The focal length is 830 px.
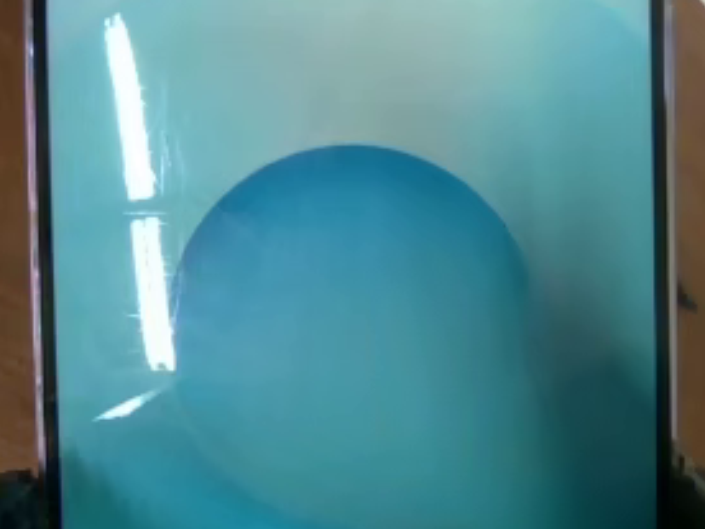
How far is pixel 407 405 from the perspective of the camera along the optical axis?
0.305 ft

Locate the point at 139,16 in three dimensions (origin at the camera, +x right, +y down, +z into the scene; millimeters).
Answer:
(-24, -27, 91)

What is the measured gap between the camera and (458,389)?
0.093 metres

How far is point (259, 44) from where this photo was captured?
3.58 inches

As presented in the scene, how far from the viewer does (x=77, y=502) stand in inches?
3.72

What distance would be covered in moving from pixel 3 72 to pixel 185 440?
260 mm

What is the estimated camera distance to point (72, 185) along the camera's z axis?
3.64 inches

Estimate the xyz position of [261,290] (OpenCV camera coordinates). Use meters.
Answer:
(-0.010, 0.003, 0.093)

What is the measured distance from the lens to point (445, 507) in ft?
0.306

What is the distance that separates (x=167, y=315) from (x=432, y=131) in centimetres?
3.6

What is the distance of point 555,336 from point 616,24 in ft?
0.114

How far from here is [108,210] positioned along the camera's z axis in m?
0.093

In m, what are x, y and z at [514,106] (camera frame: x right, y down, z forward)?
(0.018, -0.017, 0.090)

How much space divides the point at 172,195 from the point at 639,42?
0.054 m

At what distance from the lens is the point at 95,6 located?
3.58 inches

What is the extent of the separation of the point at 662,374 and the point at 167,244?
56 mm

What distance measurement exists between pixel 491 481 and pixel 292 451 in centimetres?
2.2

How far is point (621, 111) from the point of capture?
89 millimetres
